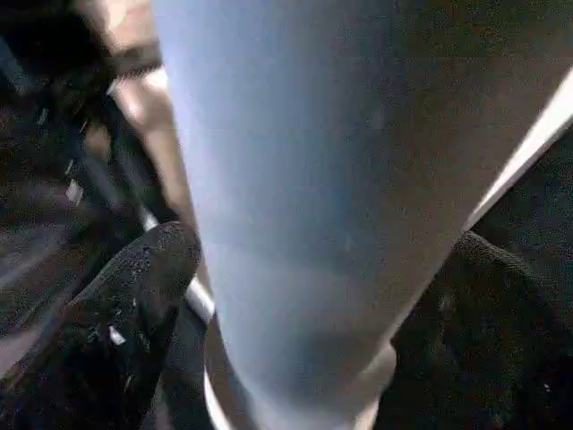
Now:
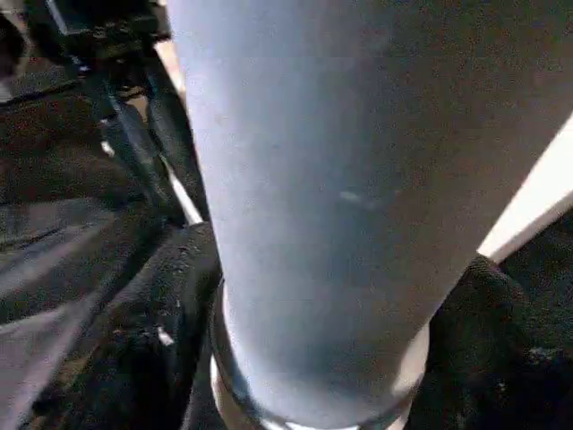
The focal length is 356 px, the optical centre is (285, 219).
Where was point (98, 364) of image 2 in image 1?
on the gripper
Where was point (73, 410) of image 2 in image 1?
on the gripper
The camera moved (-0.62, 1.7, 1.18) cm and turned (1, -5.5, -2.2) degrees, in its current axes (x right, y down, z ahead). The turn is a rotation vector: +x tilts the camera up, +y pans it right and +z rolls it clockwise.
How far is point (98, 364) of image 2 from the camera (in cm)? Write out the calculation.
Same point in image 1: it moves with the camera, so can't triangulate
Depth: about 6.4 cm
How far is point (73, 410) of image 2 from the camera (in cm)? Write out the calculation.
Same point in image 1: it moves with the camera, so can't triangulate
Depth: about 5.7 cm
